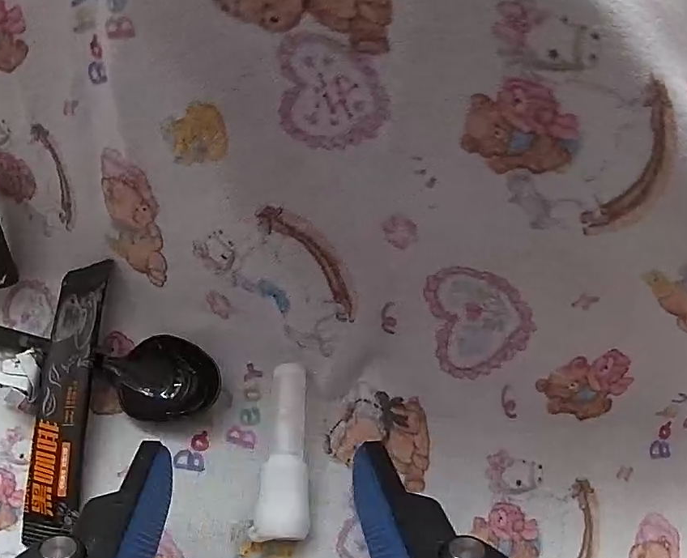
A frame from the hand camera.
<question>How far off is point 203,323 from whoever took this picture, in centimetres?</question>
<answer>Around 15.5 cm.</answer>
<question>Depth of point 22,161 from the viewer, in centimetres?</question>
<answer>Around 14.2 cm.</answer>
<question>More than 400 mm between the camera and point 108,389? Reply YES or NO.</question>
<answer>NO.</answer>
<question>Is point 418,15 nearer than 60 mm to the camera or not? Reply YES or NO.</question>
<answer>NO.</answer>
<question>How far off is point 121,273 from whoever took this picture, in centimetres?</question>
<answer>Around 15.8 cm.</answer>
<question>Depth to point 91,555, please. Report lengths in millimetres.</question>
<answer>Around 65 mm.</answer>
